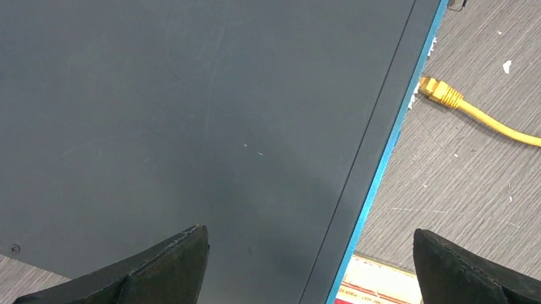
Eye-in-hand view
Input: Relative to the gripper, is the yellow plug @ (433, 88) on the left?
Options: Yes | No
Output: No
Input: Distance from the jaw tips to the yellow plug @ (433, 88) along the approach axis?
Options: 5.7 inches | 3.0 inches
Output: 5.7 inches
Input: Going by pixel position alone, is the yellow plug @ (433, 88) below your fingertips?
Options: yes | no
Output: no
